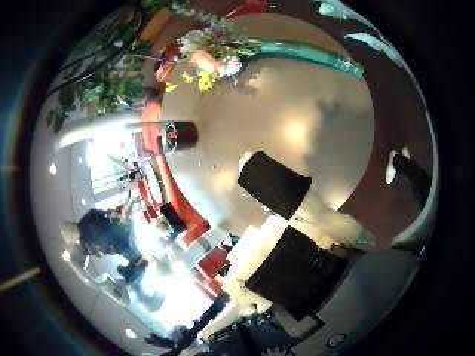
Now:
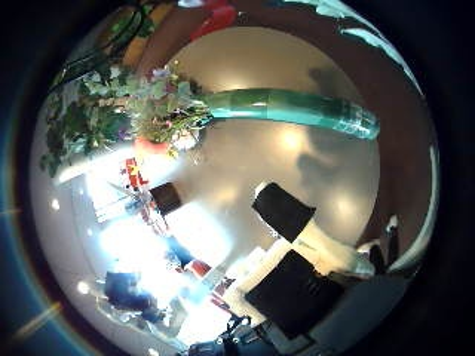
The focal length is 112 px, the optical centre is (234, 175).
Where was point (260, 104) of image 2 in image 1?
[294, 46]
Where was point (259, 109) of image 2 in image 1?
[293, 48]
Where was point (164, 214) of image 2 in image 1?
[179, 144]
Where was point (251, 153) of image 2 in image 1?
[283, 77]
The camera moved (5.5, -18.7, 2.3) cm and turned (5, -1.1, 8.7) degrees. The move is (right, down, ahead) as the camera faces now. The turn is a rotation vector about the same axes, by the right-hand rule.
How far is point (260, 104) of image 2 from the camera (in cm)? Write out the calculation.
Same point in image 1: (294, 46)
Lens distortion: too large to triangulate
Depth ≈ 11.5 cm
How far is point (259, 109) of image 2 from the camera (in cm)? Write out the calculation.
Same point in image 1: (293, 48)
Lens distortion: too large to triangulate
Depth ≈ 12.0 cm
